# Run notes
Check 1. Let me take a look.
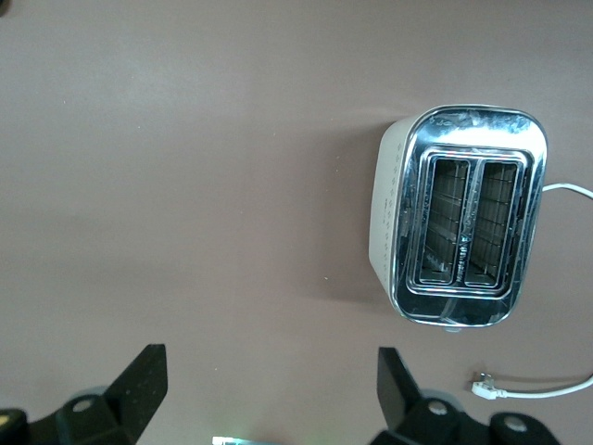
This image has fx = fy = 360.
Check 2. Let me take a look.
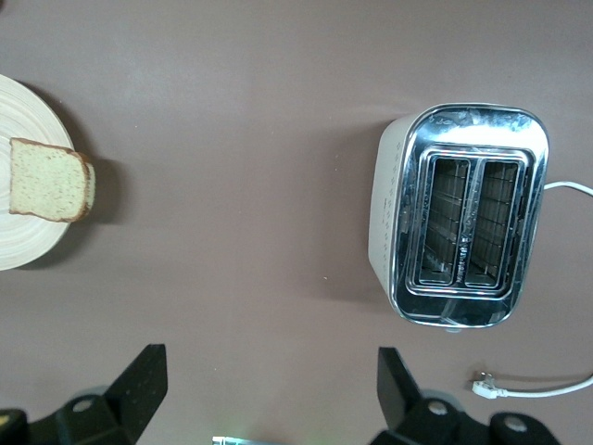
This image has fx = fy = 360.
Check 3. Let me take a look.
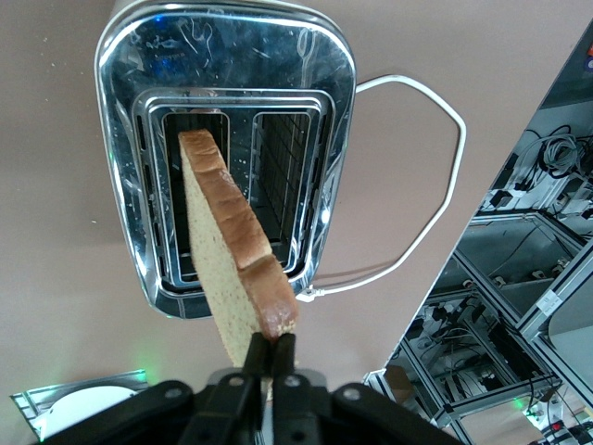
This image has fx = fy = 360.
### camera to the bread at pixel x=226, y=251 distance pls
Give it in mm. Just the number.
169

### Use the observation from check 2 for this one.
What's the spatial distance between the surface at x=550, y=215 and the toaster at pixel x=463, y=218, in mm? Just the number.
276

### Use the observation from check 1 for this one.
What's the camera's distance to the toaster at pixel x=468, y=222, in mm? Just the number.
396

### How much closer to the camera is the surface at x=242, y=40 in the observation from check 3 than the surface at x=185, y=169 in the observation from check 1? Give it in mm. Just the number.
381

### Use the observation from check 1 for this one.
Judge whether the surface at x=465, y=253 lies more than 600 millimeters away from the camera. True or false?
false

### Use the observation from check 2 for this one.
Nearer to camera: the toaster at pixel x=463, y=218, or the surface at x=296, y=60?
toaster at pixel x=463, y=218

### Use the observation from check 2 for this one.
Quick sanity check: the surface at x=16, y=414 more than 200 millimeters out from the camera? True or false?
false

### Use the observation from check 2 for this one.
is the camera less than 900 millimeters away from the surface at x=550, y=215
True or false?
true

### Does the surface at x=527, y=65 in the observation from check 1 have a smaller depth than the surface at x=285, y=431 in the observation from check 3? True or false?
false

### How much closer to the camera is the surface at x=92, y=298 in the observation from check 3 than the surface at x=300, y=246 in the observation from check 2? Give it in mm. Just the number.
87

